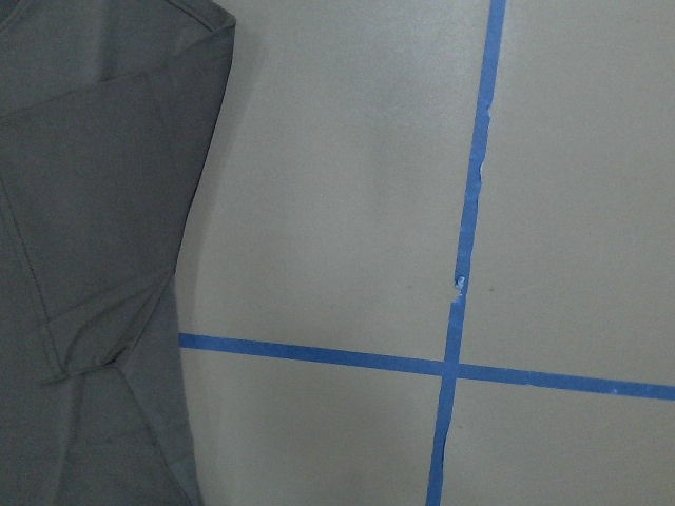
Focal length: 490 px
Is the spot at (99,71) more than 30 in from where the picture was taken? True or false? False.
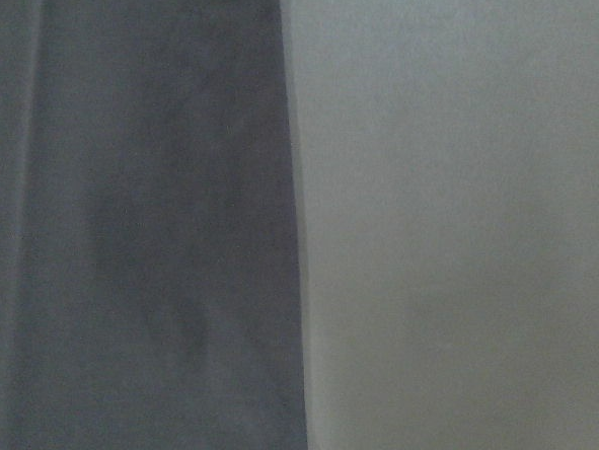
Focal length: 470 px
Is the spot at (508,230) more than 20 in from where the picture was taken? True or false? False.
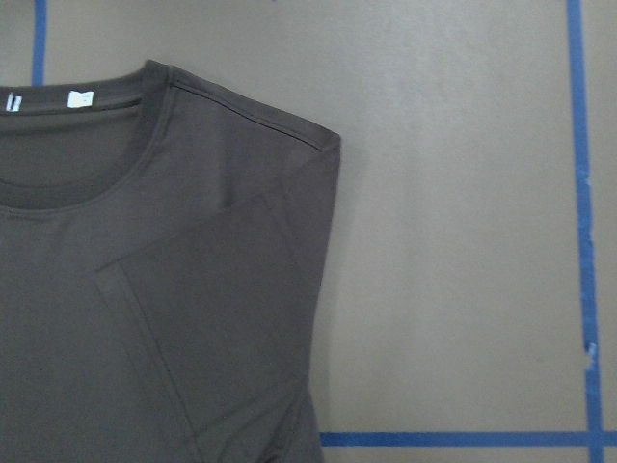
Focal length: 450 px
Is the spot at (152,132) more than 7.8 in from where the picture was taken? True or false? True.
